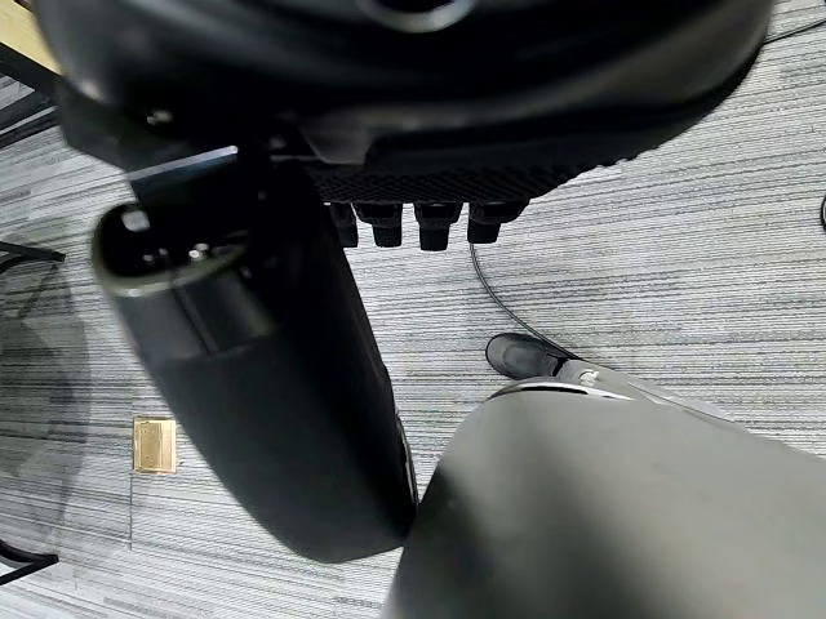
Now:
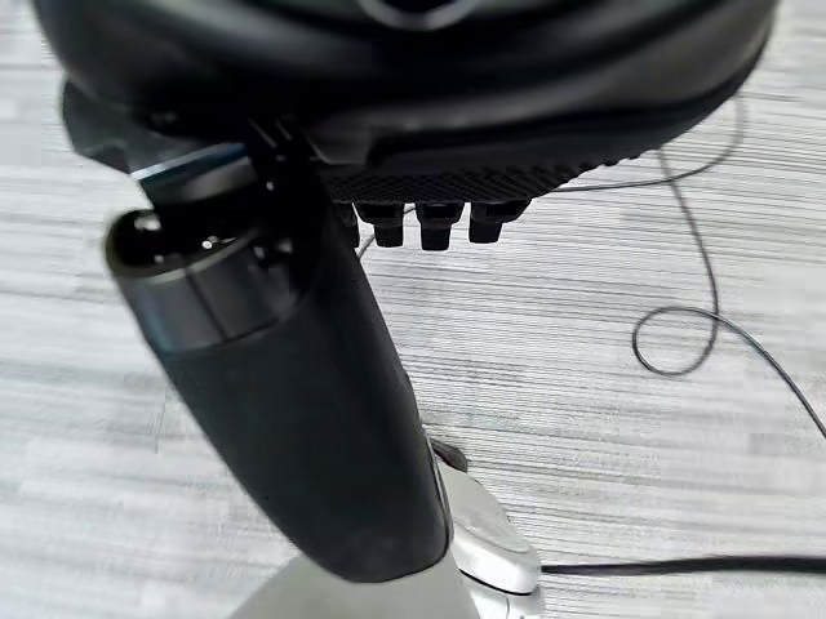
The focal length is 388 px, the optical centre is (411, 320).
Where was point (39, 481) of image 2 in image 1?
hidden
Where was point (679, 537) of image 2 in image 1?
out of view
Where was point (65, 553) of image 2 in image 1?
hidden
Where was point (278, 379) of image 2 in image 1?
on the gripper
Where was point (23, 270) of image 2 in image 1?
hidden
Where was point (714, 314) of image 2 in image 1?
out of view
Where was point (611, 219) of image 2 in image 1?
hidden
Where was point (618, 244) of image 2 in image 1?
[751, 102]
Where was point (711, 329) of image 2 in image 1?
out of view
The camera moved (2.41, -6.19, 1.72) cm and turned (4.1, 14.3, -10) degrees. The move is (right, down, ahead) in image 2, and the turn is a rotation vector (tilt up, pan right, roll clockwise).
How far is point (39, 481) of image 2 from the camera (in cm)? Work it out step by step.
Same point in image 1: hidden, so can't triangulate
Depth ≈ 64.5 cm
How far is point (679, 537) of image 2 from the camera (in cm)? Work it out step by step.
Same point in image 1: out of view, so can't triangulate
Depth ≈ 58.7 cm
